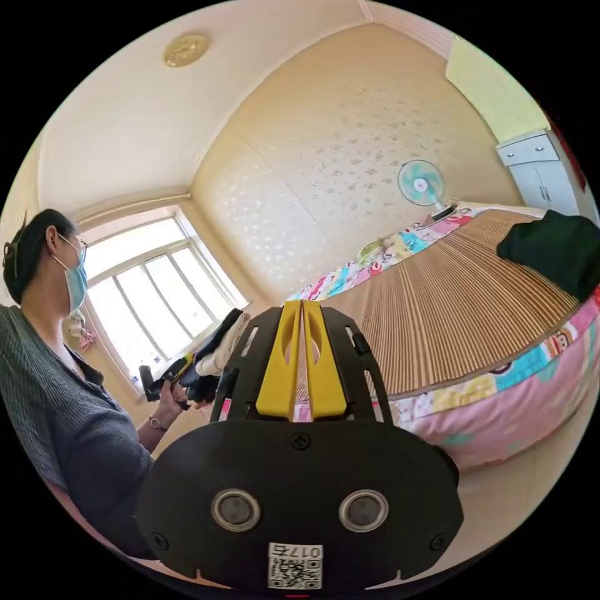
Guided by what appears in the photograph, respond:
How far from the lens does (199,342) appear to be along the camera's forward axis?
5.932 ft

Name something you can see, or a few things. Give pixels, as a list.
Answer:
- bamboo mat (450, 312)
- patterned quilt (500, 387)
- pants (553, 249)
